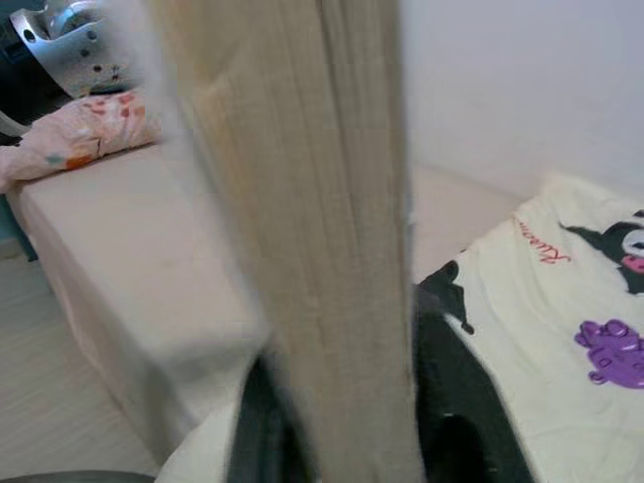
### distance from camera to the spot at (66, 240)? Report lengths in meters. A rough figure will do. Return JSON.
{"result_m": 0.86}

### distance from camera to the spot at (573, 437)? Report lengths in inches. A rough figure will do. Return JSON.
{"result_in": 18}

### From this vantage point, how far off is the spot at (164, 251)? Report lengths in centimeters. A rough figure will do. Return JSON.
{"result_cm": 84}

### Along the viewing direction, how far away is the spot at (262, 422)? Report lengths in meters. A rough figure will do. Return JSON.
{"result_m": 0.06}

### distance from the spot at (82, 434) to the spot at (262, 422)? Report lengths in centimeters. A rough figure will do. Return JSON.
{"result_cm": 120}

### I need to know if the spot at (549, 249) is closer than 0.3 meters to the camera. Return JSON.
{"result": false}

